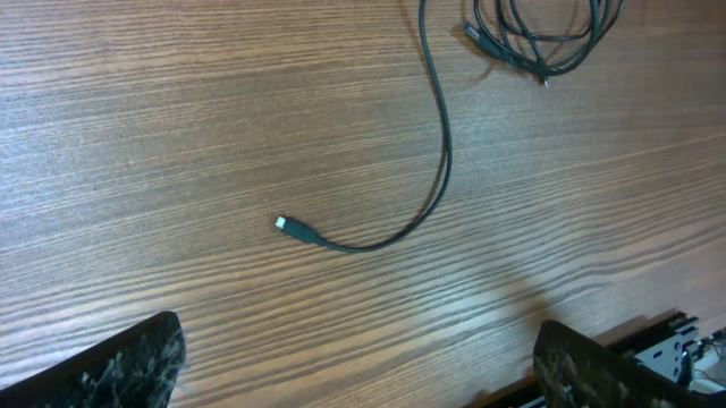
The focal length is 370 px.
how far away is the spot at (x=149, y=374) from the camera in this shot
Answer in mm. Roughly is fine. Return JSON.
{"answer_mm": 81}
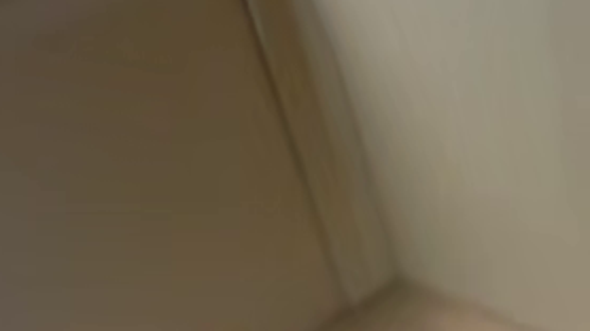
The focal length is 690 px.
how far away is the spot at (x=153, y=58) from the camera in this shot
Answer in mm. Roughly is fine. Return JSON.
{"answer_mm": 936}
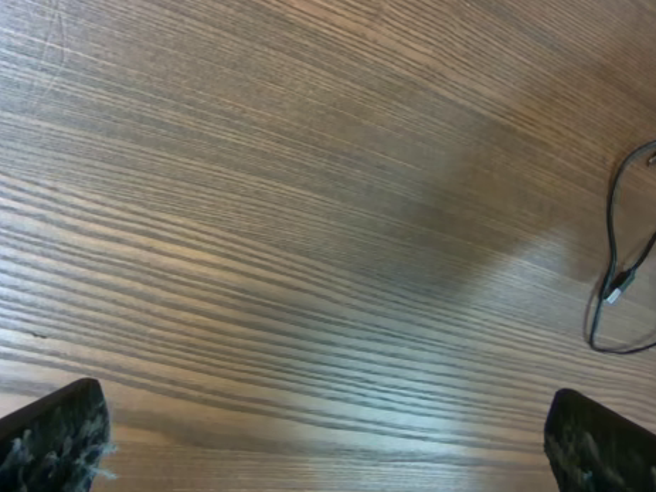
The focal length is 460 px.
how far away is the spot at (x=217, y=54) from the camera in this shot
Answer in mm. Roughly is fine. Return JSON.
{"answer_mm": 231}
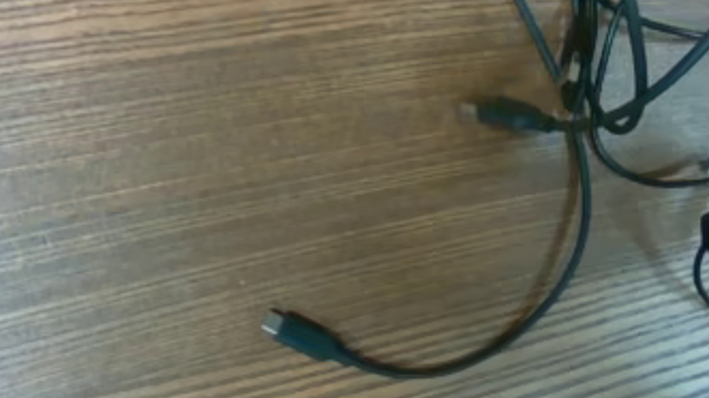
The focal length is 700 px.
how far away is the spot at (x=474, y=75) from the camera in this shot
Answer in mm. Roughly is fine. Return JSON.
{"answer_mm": 300}
